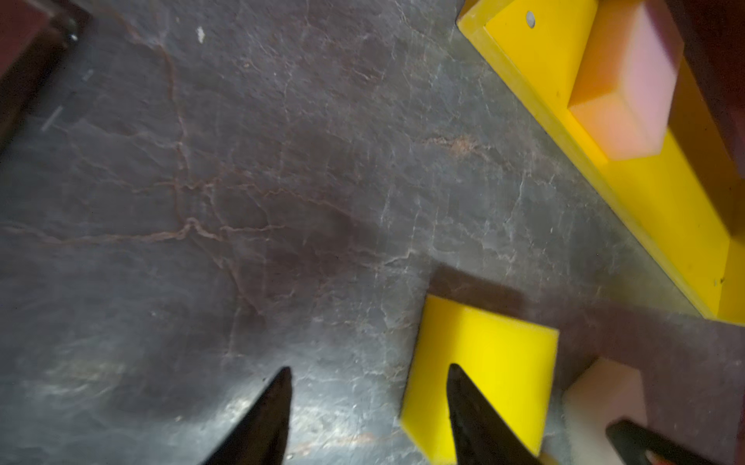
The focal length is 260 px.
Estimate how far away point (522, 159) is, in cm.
19.3
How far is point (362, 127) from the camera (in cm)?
13.8
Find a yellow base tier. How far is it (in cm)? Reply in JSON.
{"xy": [673, 194], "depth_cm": 27.9}
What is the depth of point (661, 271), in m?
0.298
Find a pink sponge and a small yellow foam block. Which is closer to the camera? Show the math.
Pink sponge: at (627, 76), depth ≈ 17.3 cm
Small yellow foam block: at (503, 349), depth ≈ 14.0 cm
Depths: 14.0 < 17.3
Closer: small yellow foam block
